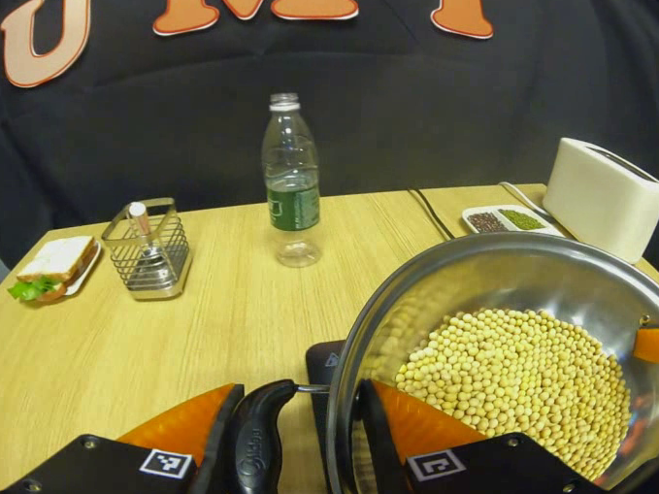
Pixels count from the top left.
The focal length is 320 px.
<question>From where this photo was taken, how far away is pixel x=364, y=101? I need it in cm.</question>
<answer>58.9 centimetres</answer>
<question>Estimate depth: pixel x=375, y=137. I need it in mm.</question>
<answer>652 millimetres</answer>
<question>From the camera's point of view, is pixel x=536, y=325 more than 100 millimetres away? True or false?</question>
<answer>true</answer>
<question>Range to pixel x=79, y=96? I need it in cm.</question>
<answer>40.7 centimetres</answer>
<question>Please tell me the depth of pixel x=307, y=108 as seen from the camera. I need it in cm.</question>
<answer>58.0 centimetres</answer>
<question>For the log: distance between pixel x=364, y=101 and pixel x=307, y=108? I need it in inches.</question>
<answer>4.9 inches</answer>
